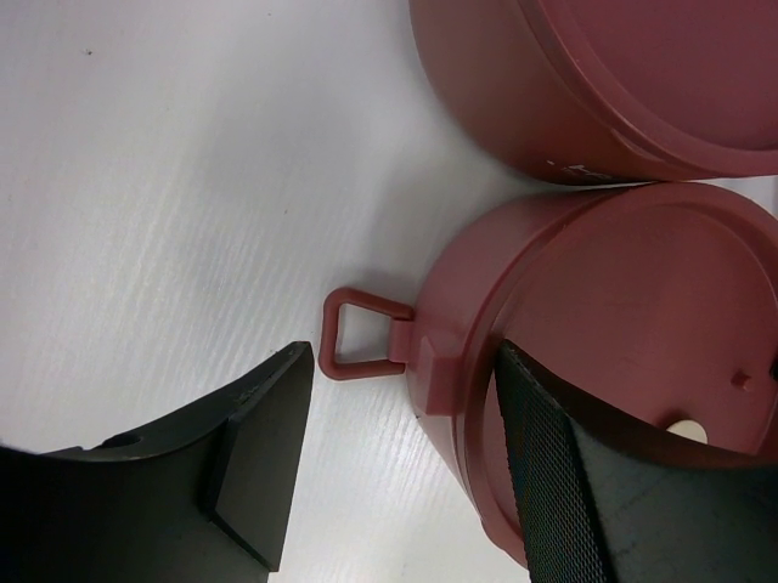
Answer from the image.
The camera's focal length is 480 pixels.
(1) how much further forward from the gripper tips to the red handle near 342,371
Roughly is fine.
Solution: 2 cm
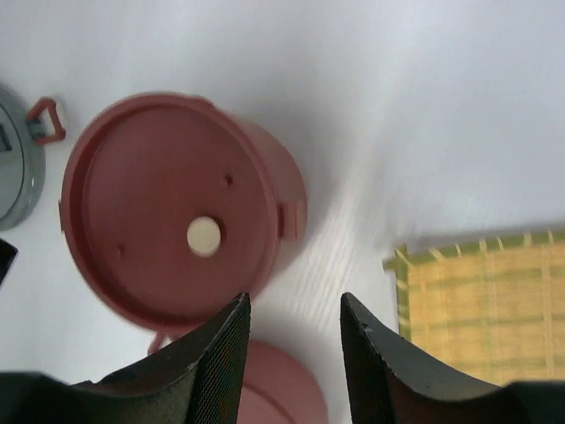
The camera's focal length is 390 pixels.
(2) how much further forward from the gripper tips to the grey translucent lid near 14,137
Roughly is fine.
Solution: 21 cm
